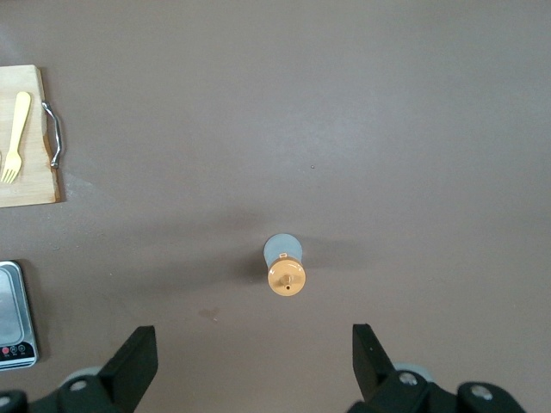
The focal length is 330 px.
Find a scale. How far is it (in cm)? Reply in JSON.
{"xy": [18, 344], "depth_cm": 61.0}
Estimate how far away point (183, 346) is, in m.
0.644
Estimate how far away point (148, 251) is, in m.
0.623
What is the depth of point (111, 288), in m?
0.629
